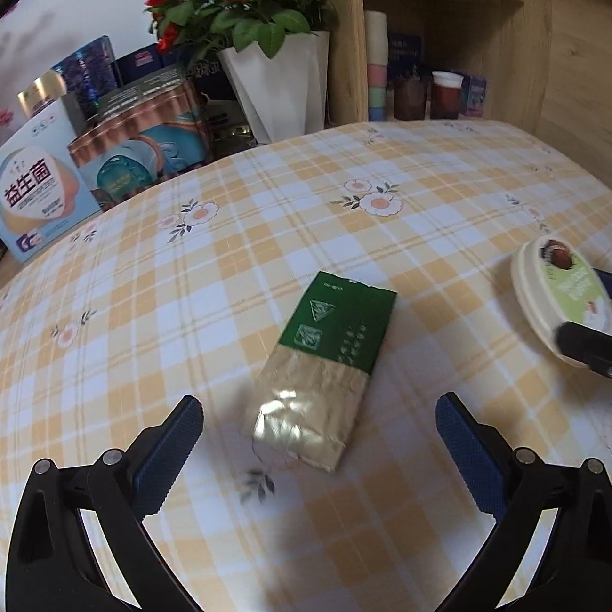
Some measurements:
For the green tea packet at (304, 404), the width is 0.05 meters.
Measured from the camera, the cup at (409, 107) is 0.44 meters away.
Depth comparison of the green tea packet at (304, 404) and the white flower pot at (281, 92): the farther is the white flower pot.
